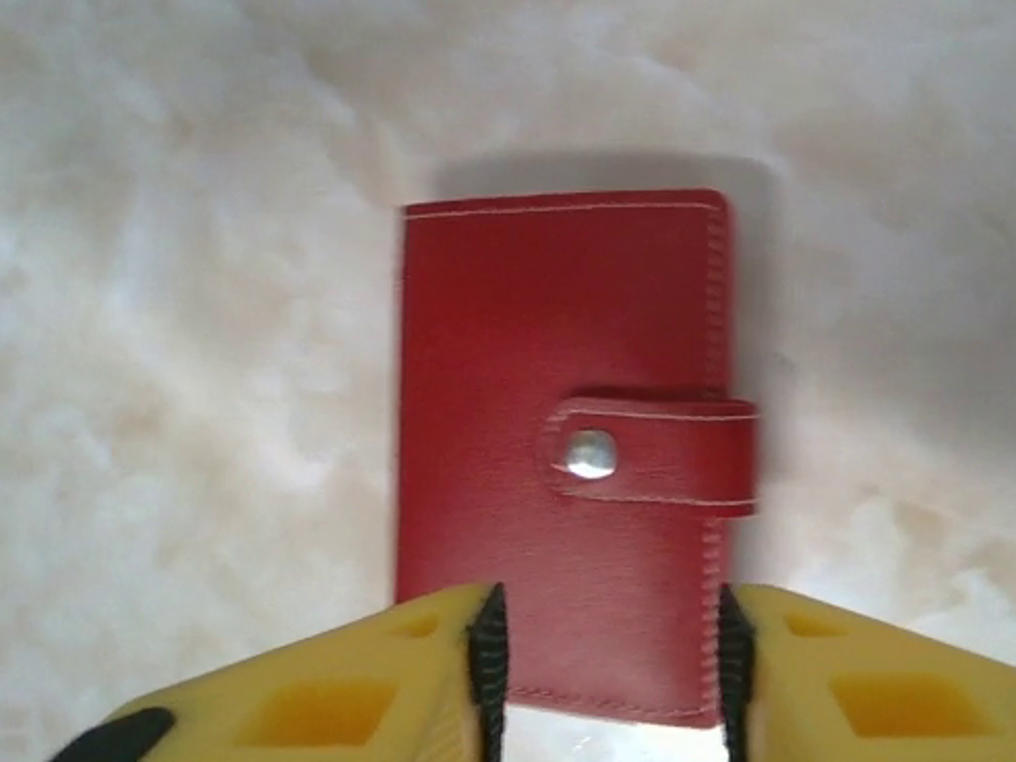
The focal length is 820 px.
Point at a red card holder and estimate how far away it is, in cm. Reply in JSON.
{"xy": [578, 446], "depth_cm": 15.8}
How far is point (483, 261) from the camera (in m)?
0.173
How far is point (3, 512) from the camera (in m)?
0.246
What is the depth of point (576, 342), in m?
0.164
